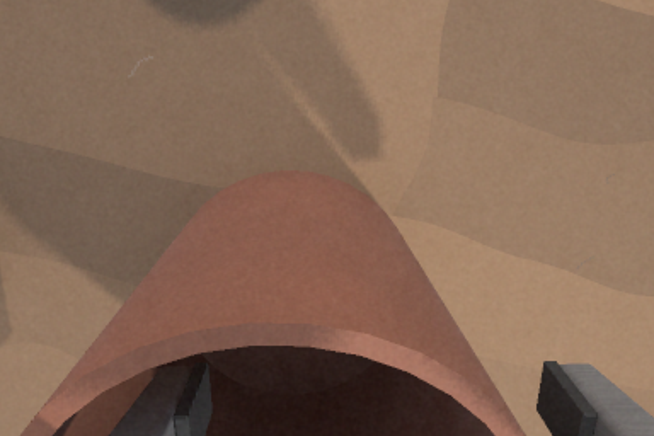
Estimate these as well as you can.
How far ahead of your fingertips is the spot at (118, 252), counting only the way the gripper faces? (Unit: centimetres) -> Along the tool axis, the spot at (118, 252) sits beyond the tool tip by 7.4 centimeters.
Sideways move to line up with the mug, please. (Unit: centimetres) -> The TCP must translate sideways to align with the mug, by 1.8 centimeters left.
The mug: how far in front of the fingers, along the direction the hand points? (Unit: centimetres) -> The gripper's remaining advance to be level with the mug is 5.9 centimeters.
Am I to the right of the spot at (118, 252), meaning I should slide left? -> yes
